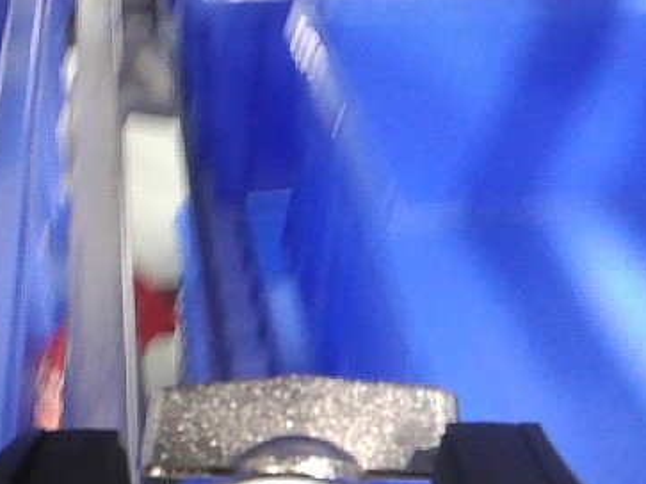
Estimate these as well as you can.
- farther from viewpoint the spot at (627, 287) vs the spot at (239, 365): the spot at (627, 287)
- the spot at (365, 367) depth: 15.3 inches
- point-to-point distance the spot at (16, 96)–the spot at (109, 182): 9.6 inches
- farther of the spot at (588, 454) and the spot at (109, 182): the spot at (109, 182)
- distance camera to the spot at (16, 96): 13.1 inches
